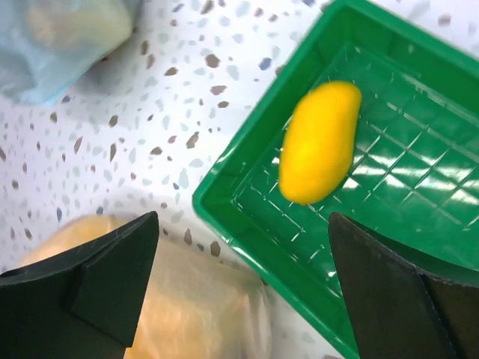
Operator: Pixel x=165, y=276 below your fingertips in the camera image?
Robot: Yes.
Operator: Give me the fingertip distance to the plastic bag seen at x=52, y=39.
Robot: About 0.311 m.
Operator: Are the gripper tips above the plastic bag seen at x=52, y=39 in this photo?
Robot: No.
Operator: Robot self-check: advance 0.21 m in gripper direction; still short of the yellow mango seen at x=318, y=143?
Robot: no
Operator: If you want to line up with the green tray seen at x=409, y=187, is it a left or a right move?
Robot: right
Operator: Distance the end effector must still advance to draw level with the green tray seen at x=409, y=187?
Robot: I'd say 0.096 m.
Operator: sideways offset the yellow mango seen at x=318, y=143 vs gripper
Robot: 0.063 m right.
